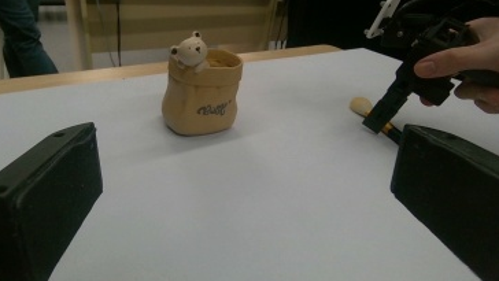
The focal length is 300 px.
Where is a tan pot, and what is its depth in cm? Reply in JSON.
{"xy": [199, 104], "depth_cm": 30.0}
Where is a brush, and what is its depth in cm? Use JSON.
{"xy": [361, 106], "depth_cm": 40.7}
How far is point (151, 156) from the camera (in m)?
0.285
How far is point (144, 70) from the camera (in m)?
0.515
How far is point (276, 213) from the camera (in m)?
0.240
